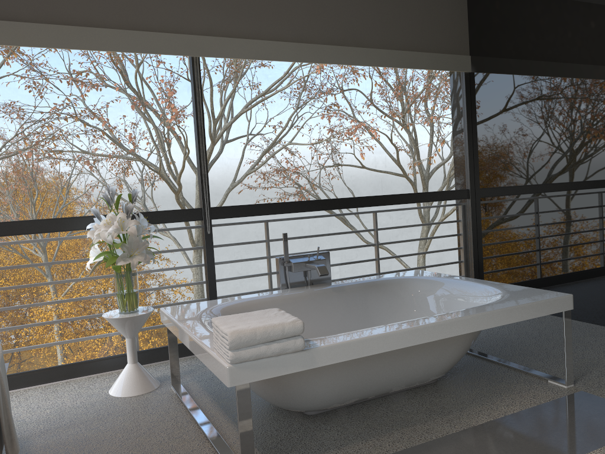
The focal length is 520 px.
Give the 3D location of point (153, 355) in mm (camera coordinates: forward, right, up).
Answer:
(3748, -1063, -957)

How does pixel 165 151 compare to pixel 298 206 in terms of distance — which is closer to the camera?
pixel 298 206

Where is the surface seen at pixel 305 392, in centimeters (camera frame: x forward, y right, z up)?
(251, 1, -82)

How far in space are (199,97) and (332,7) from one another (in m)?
1.39

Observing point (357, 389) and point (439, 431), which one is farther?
point (357, 389)

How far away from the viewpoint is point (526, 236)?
4516mm

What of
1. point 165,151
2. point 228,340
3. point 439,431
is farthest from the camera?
point 165,151

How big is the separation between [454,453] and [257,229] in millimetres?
3645

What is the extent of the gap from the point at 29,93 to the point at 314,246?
3.32 metres

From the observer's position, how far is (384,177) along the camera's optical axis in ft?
20.8

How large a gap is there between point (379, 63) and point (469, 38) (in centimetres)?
108

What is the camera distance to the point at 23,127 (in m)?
31.8

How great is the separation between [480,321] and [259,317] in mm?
1099

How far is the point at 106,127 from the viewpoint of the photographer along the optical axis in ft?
56.3

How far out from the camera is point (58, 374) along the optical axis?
11.4ft

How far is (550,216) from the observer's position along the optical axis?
4290mm

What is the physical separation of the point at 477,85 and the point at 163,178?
11.3 metres

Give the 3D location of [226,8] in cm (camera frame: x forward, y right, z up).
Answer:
(390, -57, 159)

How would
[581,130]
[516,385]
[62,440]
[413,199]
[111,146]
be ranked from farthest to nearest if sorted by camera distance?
[111,146] > [413,199] > [581,130] > [516,385] > [62,440]

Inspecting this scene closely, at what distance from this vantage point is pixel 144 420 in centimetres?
276

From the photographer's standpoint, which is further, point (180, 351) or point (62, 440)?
point (180, 351)

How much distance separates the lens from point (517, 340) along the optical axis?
3.74 meters

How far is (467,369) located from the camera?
3.22 meters
